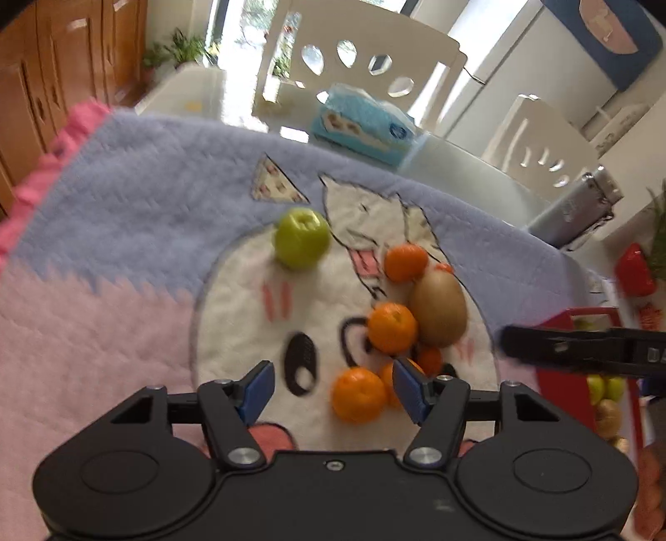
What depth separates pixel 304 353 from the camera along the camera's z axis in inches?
8.74

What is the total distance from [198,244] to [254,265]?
4.9 cm

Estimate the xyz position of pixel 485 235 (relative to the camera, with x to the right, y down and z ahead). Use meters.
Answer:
(0.192, -0.071, 0.354)

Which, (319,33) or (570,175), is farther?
(570,175)

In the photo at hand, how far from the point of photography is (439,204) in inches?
13.45

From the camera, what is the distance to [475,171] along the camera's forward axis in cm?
47.9

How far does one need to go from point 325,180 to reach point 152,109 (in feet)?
0.881

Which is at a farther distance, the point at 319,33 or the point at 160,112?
the point at 319,33

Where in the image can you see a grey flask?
(575, 210)

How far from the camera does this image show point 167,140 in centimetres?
25.2

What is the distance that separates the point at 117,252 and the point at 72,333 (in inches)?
2.88

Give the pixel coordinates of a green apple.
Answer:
(301,244)

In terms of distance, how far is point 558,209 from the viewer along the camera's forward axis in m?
0.405

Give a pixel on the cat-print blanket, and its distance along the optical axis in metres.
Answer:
(125,316), 0.182 metres

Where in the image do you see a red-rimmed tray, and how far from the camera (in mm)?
(583, 314), 301 mm

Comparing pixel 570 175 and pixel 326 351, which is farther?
pixel 570 175

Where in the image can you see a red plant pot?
(635, 271)

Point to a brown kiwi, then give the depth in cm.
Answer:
(438, 309), 23.3 cm

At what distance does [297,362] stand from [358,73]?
51.4cm

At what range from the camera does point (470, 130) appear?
0.962m

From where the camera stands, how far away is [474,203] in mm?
430

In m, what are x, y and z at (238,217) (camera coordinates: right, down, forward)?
(-0.081, -0.064, 0.251)

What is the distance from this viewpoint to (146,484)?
0.151 feet
